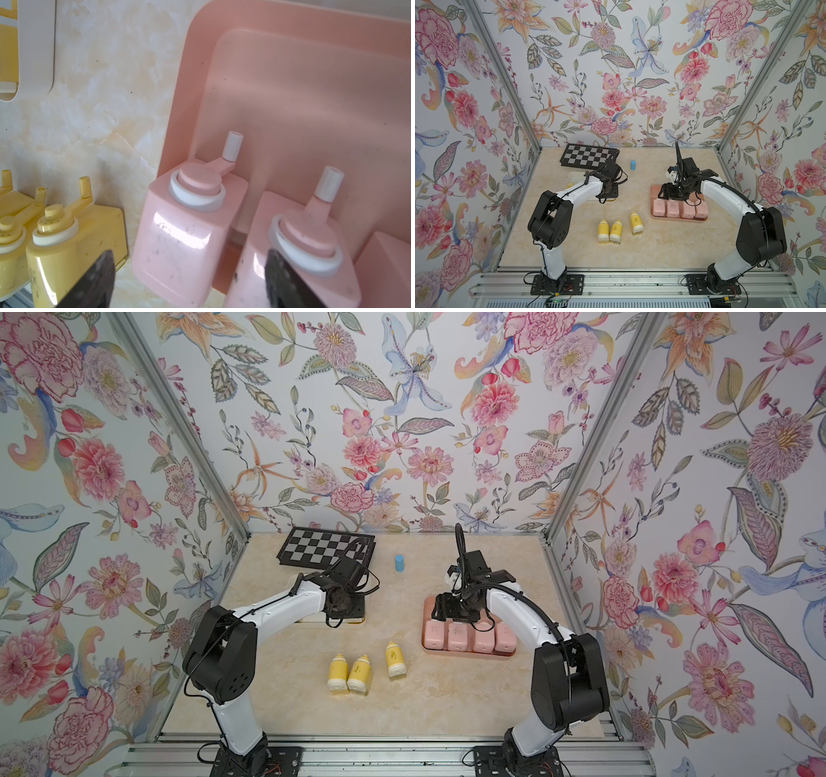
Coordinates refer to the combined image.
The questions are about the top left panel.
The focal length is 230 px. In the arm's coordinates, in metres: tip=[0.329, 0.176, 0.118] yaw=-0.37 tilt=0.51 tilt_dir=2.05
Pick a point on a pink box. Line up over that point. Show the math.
Pink box: pixel (366, 99)
Spot straight below the gripper: (212, 231)
Gap right in the picture ≈ 0.080 m
Gap up in the picture ≈ 0.067 m
Picture right, in the arm's axes = (cos(yaw), sin(yaw)) = (cos(-0.37), sin(-0.37)) = (0.932, -0.362)
Picture up, in the arm's axes = (-sin(yaw), cos(yaw)) = (0.362, 0.932)
Move = gap right × picture right + gap up × picture up = 0.080 × (0.932, -0.362) + 0.067 × (0.362, 0.932) = (0.099, 0.033) m
Goal = tip + move = (0.329, 0.176) + (0.099, 0.033) = (0.428, 0.209) m
Length of the move = √(0.099² + 0.033²) = 0.104 m
Already lined up (within 0.02 m)? 0.104 ≥ 0.02, so no
